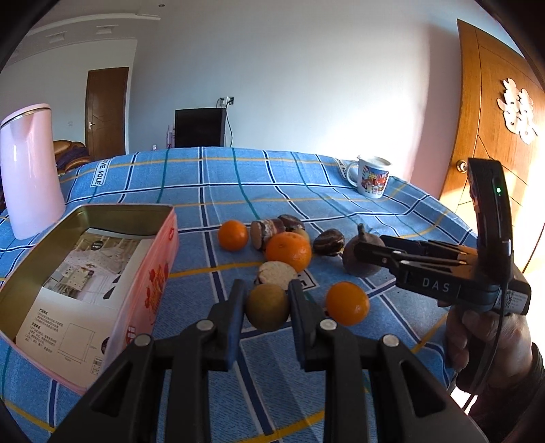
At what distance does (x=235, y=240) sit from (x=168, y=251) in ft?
0.232

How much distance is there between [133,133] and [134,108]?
0.506 m

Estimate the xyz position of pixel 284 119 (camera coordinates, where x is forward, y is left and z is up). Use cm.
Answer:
(131.3, -12.8, 80.5)

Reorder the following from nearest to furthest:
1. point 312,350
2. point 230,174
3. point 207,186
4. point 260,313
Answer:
1. point 312,350
2. point 260,313
3. point 207,186
4. point 230,174

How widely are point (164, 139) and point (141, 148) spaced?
0.990 meters

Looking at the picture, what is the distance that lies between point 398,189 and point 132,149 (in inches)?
170.02

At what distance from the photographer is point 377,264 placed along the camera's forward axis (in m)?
0.164

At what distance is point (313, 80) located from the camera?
106.7cm

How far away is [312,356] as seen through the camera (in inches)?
2.60

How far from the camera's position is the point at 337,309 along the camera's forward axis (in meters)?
0.151

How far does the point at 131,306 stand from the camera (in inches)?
4.04

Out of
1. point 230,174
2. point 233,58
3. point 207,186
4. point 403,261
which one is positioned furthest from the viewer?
point 233,58

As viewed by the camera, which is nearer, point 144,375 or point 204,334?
point 144,375

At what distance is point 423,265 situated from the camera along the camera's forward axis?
115 mm

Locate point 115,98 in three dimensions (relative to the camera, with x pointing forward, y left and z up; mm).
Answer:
(2564, 2894, 2581)

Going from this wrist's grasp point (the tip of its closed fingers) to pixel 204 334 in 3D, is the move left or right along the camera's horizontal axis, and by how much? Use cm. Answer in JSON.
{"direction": "left", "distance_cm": 2.4}

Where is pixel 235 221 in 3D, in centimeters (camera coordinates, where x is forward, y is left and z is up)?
(22.6, 3.5, 1.3)

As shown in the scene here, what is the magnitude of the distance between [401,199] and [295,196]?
297mm

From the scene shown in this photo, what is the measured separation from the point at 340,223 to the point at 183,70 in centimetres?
256.5

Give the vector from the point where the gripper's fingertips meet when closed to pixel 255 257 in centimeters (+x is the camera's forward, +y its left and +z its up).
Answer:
(9.3, 1.2, 0.9)

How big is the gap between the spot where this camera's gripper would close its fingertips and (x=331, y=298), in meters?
0.063

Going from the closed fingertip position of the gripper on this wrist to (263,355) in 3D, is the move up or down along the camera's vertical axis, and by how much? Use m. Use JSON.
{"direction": "down", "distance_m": 0.051}

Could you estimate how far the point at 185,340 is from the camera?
67 mm

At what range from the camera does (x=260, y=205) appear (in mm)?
340

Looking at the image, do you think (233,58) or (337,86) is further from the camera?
(233,58)

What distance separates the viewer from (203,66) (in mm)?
1531

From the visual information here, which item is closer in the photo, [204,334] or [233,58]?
[204,334]
